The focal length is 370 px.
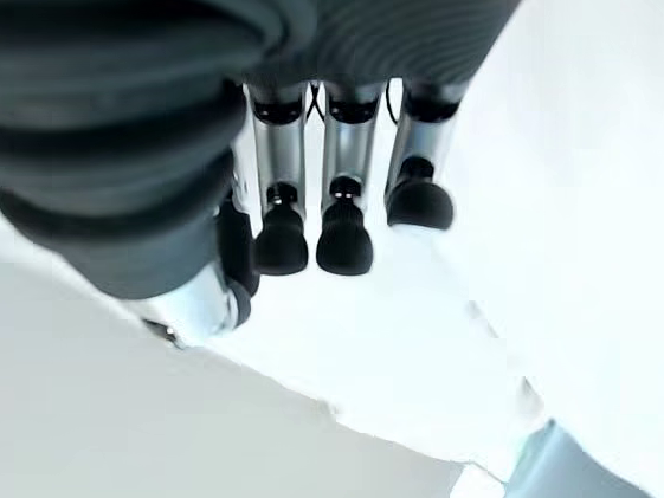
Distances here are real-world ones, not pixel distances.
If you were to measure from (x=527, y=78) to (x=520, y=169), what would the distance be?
36 millimetres

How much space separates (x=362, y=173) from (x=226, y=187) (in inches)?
2.99

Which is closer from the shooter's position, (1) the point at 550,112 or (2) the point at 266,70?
(2) the point at 266,70

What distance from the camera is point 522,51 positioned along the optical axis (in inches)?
4.80

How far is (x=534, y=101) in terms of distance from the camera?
0.432 feet

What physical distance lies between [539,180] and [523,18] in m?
0.060

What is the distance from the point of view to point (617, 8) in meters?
0.107

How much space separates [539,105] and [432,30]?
0.083 metres

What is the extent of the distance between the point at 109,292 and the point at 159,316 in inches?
0.79

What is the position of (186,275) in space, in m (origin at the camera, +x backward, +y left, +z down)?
(-0.079, 0.032, 0.006)

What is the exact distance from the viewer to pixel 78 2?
0.035 m

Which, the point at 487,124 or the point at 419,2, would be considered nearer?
the point at 419,2

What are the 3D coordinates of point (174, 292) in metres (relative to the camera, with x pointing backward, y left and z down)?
(-0.082, 0.036, 0.010)

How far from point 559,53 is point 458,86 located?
51mm

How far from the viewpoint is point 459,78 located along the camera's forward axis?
0.274 ft

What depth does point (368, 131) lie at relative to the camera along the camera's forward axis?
0.128 m

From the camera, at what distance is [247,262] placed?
0.442 feet

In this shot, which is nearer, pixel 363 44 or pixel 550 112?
pixel 363 44

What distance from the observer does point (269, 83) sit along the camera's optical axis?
0.222 feet

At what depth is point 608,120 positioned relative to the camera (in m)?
0.128

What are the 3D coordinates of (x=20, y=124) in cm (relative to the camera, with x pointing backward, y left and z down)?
(-4.2, 3.7, -1.5)
